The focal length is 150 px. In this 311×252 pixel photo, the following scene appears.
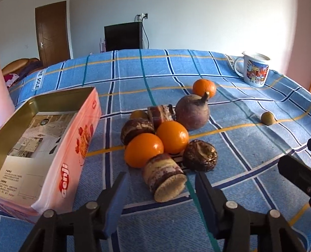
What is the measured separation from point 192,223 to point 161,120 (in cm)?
12.2

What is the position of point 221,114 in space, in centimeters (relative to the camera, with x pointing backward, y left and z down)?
(-24.1, -10.9, -2.1)

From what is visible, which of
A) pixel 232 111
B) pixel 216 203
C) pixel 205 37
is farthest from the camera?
pixel 205 37

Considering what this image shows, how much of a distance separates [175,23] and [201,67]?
1.162 m

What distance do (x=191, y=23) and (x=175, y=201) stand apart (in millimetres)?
1447

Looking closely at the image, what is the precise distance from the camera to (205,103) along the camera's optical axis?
0.189 metres

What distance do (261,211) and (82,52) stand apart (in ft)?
12.695

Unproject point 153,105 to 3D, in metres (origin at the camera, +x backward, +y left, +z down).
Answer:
(-0.264, 0.003, -0.037)

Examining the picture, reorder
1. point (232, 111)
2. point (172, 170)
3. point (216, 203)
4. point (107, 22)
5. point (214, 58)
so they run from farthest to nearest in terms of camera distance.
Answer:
point (107, 22) → point (214, 58) → point (232, 111) → point (172, 170) → point (216, 203)

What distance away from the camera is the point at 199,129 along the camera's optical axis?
8.31 inches

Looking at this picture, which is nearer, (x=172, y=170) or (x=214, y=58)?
(x=172, y=170)

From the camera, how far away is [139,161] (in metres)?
0.144

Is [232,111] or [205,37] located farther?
[205,37]

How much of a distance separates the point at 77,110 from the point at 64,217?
0.717 ft

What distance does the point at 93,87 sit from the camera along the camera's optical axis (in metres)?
0.219

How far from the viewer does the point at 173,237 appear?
3.80 inches

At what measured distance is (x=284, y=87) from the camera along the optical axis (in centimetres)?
33.5

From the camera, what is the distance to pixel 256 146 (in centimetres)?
17.9

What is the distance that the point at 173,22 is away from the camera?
1.239 metres

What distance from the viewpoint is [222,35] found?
39.52 inches

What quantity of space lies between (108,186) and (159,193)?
0.052 meters

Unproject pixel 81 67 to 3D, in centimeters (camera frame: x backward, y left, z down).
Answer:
(-36.8, 20.6, -16.5)

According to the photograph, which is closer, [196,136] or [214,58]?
[196,136]
